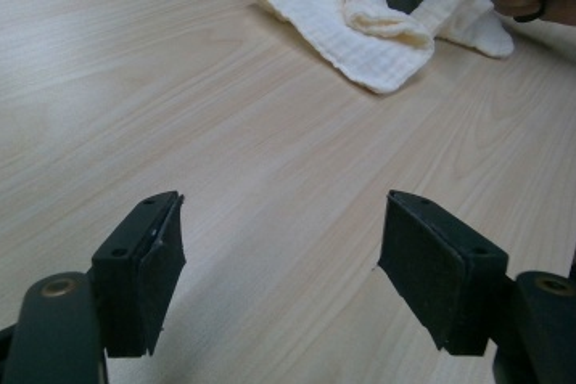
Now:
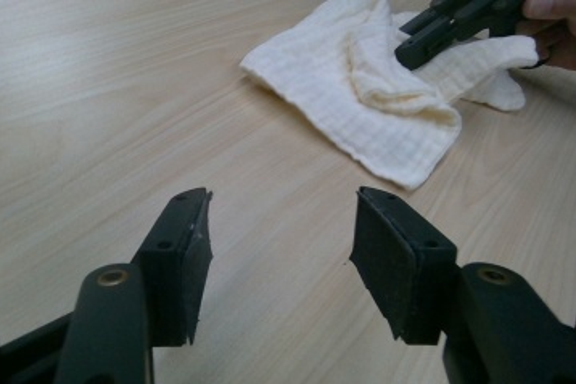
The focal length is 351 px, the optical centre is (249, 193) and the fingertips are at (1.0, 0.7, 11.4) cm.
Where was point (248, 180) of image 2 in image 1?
[235, 157]
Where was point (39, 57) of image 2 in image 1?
[23, 40]
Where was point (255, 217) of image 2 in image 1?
[241, 193]
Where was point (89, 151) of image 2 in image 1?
[74, 132]
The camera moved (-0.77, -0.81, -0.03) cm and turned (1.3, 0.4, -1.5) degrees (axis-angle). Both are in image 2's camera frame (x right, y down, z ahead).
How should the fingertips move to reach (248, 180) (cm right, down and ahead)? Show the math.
Same point in image 1: (235, 157)
Lens distortion: small
With the camera's turn undone = (235, 157) rotated by (-1.3, -0.4, 1.5) degrees = (233, 165)
Parallax in x = 233 - 248 = -15 px
Pixels from centre = 233 - 249 = -16 px
Depth = (focal length * move right - pixels from centre * move ahead) / parallax = (351 * (-0.77) - (-16) * (-0.03)) / (-15) = (-270.27 - 0.48) / (-15) = -270.75 / (-15) = 18.1 cm
Right of the camera = (x - centre x) * depth / focal length = (248 - 249) * 18.1 / 351 = -0.1 cm
Down from the camera = (y - centre y) * depth / focal length = (180 - 193) * 18.1 / 351 = -0.7 cm
From the fingertips = (right, down, depth) - fingertips = (-0.1, -0.7, 18.1) - (1.0, 0.7, 11.4) = (-1.1, -1.4, 6.7) cm
Between the fingers? no
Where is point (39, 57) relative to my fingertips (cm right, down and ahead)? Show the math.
Same point in image 1: (23, 40)
Lens distortion: small
With the camera's turn undone = (23, 40) rotated by (-1.3, -0.4, 1.5) degrees = (26, 43)
Parallax in y = 43 - 57 = -14 px
Pixels from centre = 43 - 193 = -150 px
Depth = (focal length * move down - pixels from centre * move ahead) / parallax = (351 * (-0.81) - (-150) * (-0.03)) / (-14) = (-284.31 - 4.5) / (-14) = -288.81 / (-14) = 20.6 cm
Right of the camera ~ -12.5 cm
Down from the camera ~ -8.1 cm
From the fingertips = (right, down, depth) - fingertips = (-12.5, -8.1, 20.6) - (1.0, 0.7, 11.4) = (-13.5, -8.8, 9.2) cm
Between the fingers? no
